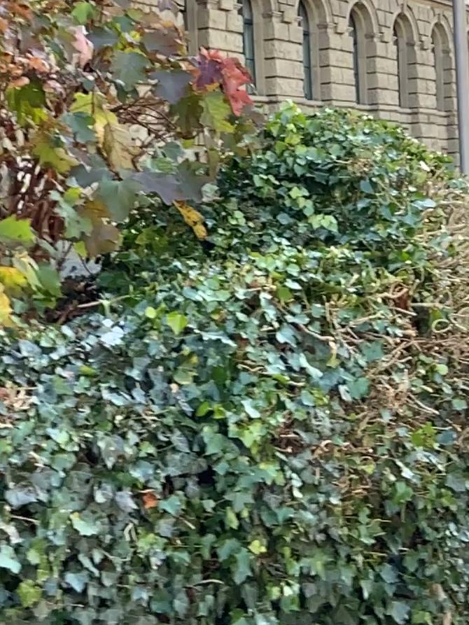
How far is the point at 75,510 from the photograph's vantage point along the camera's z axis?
8.08 ft

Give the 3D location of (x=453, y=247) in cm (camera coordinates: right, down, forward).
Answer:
(86, -26, 440)

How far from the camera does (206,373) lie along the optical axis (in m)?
3.07

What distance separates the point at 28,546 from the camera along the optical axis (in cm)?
234

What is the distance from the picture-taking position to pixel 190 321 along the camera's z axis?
311cm

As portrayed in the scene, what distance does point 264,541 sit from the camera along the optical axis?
304 cm

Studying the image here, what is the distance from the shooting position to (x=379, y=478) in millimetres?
3504

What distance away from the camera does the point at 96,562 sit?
251cm

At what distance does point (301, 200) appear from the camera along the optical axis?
4.05 metres

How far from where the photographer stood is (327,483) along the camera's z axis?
10.5 feet
